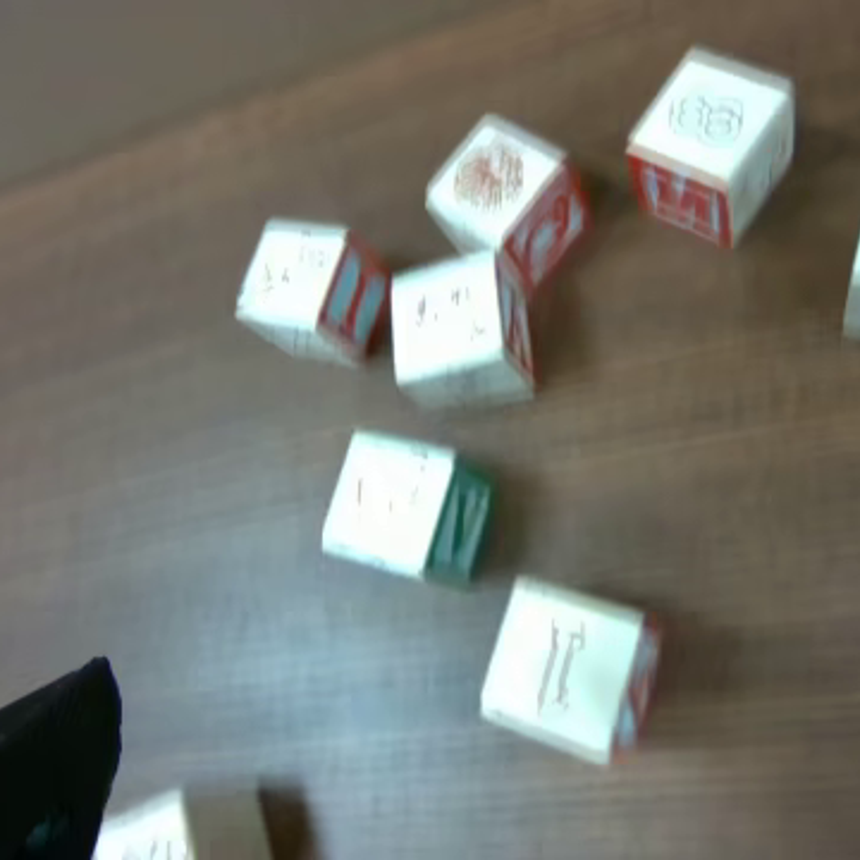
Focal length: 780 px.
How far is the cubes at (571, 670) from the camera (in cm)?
16.3
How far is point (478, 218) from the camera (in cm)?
20.9
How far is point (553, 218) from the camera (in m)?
0.217
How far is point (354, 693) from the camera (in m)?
0.212
